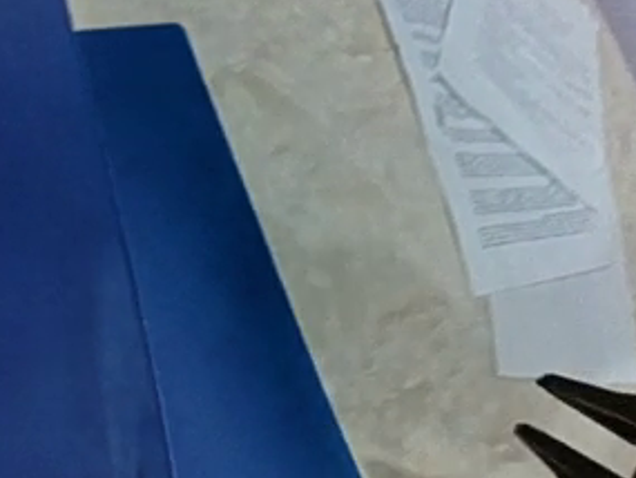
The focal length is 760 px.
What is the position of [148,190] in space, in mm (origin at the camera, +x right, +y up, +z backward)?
(-95, 27, -417)

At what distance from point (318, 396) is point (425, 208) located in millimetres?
171

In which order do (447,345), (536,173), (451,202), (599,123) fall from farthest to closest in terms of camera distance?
(599,123) → (536,173) → (451,202) → (447,345)

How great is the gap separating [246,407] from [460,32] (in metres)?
0.397

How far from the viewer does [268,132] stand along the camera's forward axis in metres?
0.482

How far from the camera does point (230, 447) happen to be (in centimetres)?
39.6

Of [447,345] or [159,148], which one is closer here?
[159,148]

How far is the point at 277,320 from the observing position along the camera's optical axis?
439 mm

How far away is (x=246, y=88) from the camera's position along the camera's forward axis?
484mm

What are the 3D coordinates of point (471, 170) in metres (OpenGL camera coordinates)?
(0.121, 0.053, -0.588)

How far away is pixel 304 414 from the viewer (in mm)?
430

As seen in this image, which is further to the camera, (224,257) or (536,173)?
(536,173)

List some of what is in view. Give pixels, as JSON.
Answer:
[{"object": "folder", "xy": [32, 291]}]

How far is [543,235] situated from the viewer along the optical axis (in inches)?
24.33

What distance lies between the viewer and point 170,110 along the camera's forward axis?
17.44 inches

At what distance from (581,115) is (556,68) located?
5.2 cm

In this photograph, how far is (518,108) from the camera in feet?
2.164

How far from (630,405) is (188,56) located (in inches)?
12.77
